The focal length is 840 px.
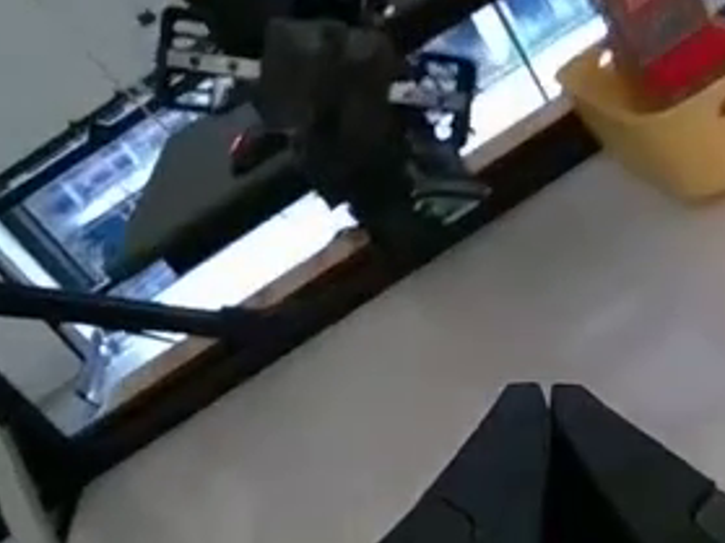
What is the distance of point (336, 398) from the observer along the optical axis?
63.9cm

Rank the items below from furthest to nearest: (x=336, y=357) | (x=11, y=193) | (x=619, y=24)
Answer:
(x=11, y=193) > (x=336, y=357) > (x=619, y=24)

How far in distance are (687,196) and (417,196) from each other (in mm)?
246

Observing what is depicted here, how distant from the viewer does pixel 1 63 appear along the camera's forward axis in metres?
3.435

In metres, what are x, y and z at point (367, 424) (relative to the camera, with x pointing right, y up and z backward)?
(0.006, -0.106, -0.588)

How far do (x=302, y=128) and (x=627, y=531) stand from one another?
412 mm

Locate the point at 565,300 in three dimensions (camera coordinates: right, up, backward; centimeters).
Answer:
(14.0, -2.0, -56.4)

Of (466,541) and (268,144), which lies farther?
(268,144)

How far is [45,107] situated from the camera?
3.508 meters

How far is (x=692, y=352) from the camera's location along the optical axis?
1.474 feet

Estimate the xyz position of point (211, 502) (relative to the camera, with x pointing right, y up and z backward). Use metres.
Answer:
(-0.106, -0.167, -0.623)

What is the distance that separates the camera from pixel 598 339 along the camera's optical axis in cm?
50.8

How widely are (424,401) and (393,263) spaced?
19.9 centimetres

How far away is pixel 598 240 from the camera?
602 millimetres

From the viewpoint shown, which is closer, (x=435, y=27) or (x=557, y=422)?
(x=557, y=422)

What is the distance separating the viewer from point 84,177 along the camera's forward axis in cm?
353.7

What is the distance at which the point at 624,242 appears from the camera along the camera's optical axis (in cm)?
57.7

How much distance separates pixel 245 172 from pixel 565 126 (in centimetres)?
54.8

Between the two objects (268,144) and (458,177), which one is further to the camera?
(268,144)

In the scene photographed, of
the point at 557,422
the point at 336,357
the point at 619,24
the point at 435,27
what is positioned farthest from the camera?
the point at 435,27

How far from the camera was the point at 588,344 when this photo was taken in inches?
20.11

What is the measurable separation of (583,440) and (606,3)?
554 millimetres

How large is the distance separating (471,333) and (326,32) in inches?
9.53
